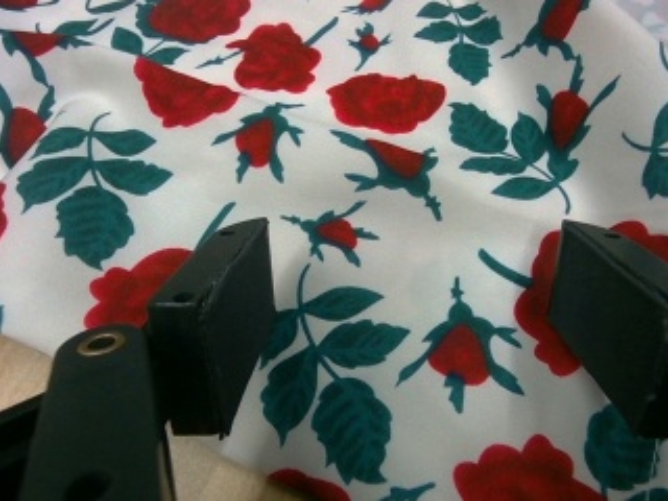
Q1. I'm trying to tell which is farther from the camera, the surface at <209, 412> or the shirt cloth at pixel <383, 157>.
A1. the shirt cloth at pixel <383, 157>

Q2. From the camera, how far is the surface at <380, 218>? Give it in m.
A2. 0.119 m

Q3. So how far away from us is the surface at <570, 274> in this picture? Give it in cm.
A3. 9.0 cm

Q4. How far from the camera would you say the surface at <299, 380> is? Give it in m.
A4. 0.102 m

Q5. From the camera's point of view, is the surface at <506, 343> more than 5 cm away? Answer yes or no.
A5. yes

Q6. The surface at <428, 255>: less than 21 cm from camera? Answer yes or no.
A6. yes

